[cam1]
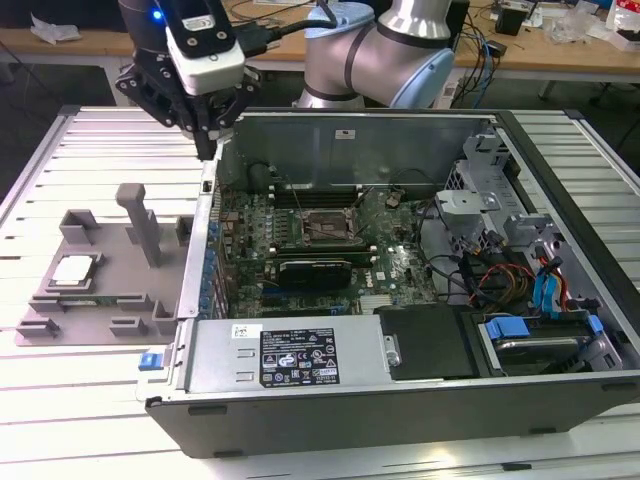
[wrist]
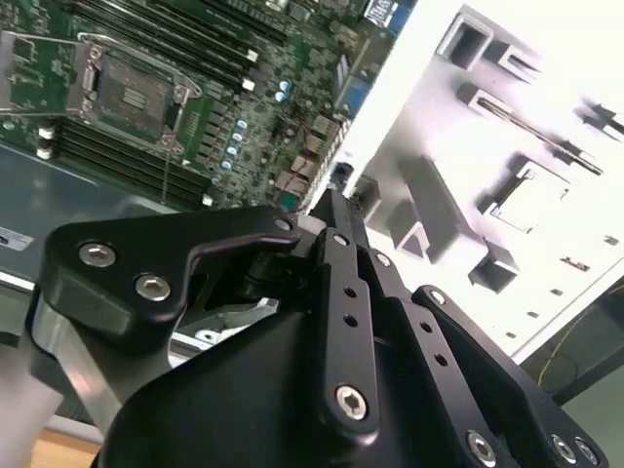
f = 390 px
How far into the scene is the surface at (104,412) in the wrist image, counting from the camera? 63 millimeters
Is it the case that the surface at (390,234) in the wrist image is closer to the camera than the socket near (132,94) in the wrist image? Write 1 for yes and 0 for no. 0
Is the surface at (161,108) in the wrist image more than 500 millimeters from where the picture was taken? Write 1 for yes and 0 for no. 0
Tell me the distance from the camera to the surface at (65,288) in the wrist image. 65 millimeters
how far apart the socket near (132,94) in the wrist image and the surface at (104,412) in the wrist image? 321 millimeters
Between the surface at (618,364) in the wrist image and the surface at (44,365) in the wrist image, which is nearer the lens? the surface at (44,365) in the wrist image
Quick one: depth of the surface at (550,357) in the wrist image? 1668 millimeters
